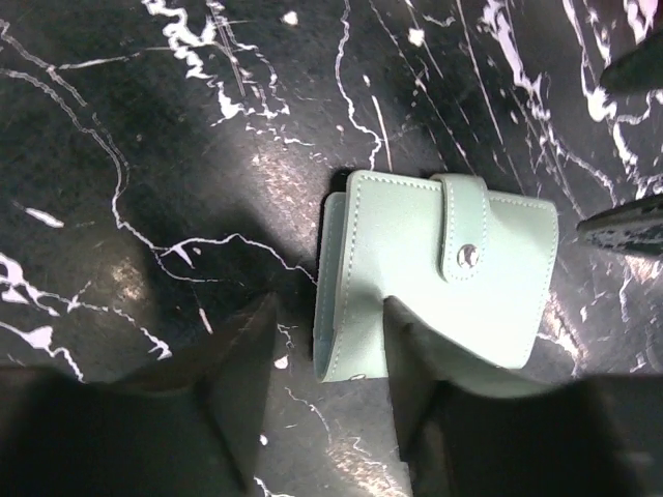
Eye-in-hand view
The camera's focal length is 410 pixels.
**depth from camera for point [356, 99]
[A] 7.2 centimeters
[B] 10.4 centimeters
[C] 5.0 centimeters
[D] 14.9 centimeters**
D

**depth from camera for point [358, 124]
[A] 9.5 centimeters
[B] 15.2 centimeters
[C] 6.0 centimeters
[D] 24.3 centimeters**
B

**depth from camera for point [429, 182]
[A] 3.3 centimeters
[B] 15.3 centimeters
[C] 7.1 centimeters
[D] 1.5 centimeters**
B

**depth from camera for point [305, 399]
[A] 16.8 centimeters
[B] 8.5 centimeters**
A

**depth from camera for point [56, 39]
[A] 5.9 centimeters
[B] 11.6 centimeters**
B

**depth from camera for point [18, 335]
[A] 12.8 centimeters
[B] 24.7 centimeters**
A

